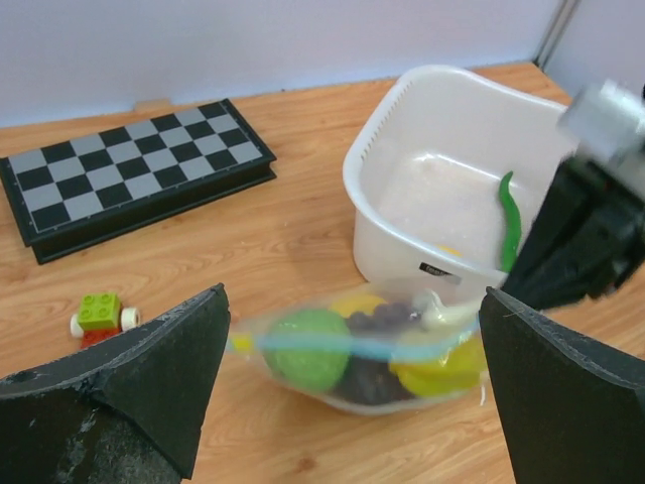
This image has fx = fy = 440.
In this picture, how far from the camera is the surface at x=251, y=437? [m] I'd estimate 0.43 m.
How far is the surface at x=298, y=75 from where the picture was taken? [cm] About 80 cm from the camera.
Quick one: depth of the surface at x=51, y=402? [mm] Somewhere near 66 mm.
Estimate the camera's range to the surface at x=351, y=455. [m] Depth: 0.43 m.
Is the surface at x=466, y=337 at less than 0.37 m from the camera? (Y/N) Y
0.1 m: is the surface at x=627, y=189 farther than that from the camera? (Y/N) Y
